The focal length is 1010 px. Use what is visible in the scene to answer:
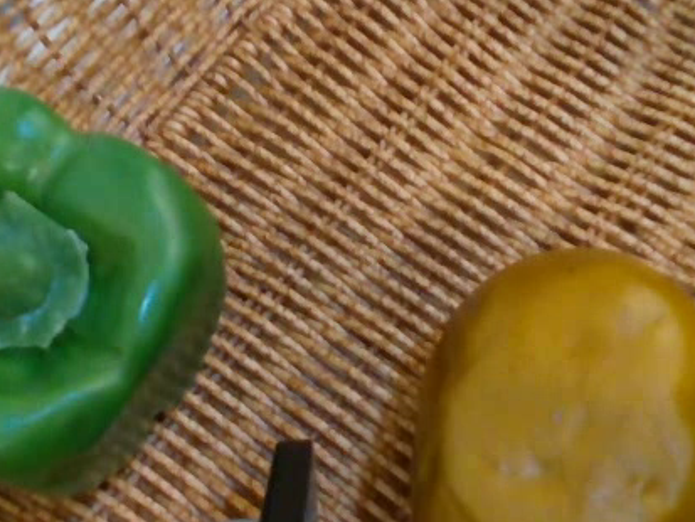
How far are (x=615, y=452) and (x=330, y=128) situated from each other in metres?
0.127

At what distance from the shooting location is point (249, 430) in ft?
0.795

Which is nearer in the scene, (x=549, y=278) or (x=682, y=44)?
(x=549, y=278)

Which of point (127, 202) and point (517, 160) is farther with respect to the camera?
point (517, 160)

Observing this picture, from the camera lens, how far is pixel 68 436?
0.176m

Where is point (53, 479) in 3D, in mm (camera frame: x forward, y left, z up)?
(186, 54, -40)

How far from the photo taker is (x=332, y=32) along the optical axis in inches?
11.31

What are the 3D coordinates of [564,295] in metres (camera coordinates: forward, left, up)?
(0.200, -0.043, -0.007)

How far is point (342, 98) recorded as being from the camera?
0.910 feet

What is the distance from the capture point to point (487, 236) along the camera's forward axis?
0.850ft

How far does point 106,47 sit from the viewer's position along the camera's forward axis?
27.0cm

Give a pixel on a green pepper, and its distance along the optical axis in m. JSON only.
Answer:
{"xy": [2, 285], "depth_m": 0.177}

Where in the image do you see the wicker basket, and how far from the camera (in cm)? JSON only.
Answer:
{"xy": [483, 74], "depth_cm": 27.8}

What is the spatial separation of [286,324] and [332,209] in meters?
0.033

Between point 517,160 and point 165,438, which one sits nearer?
point 165,438

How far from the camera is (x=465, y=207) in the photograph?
0.263 metres

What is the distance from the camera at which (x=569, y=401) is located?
189 mm

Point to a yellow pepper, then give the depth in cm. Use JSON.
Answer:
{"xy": [572, 428], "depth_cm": 18.6}

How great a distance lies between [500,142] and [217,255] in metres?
0.101

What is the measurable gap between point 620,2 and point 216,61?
0.112 meters
